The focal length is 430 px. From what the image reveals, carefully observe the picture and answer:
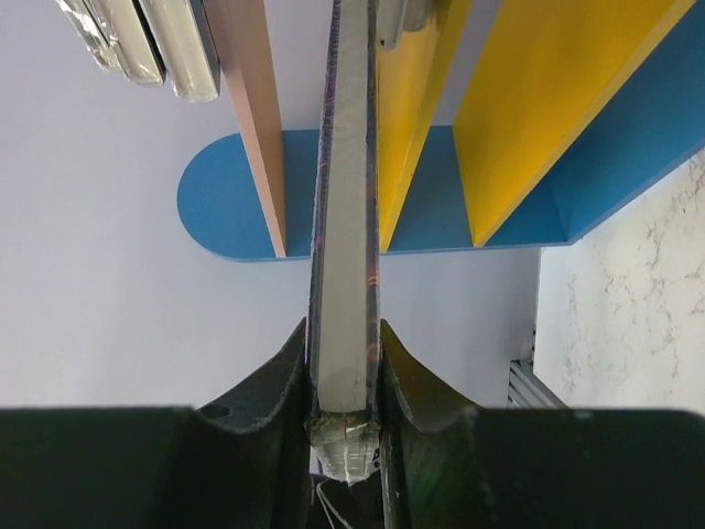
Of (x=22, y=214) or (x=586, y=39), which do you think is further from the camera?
(x=22, y=214)

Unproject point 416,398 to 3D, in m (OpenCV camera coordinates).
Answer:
(0.013, 0.025, 0.082)

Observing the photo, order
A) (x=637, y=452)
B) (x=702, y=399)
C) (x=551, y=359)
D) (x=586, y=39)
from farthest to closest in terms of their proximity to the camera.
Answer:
(x=551, y=359) > (x=702, y=399) > (x=586, y=39) > (x=637, y=452)

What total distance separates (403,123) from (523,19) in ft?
0.598

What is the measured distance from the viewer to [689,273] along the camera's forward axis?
409mm

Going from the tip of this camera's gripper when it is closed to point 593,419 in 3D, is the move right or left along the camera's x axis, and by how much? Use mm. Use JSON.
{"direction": "right", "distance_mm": 21}

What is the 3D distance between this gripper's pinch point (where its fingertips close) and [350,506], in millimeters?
252

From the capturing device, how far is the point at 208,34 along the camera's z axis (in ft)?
0.758

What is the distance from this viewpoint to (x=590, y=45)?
31.9 centimetres

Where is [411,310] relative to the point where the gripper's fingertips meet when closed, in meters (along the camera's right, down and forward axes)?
(0.109, 0.058, 0.610)

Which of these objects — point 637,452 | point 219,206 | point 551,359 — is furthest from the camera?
point 551,359

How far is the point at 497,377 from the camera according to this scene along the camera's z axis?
0.812 meters

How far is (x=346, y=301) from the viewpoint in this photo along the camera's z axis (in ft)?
0.370

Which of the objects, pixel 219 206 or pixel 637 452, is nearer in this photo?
pixel 637 452

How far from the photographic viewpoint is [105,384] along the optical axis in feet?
2.472

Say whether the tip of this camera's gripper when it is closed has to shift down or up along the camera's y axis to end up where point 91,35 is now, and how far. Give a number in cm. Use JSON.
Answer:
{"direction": "up", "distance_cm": 13.7}

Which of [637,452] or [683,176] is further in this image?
[683,176]

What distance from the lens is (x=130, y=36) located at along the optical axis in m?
0.212

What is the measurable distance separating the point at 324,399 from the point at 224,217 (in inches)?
19.81

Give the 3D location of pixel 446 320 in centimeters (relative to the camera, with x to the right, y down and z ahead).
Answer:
(17.2, 9.7, 77.0)

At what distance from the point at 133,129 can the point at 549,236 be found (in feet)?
2.062

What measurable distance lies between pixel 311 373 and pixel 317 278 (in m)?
0.025

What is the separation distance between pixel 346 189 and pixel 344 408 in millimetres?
62

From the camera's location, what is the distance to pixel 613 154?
48.6cm

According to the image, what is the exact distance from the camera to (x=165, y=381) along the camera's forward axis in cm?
76.0

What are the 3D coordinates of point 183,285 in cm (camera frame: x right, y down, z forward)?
(-27.9, 3.4, 71.7)

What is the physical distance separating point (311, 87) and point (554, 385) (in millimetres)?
594
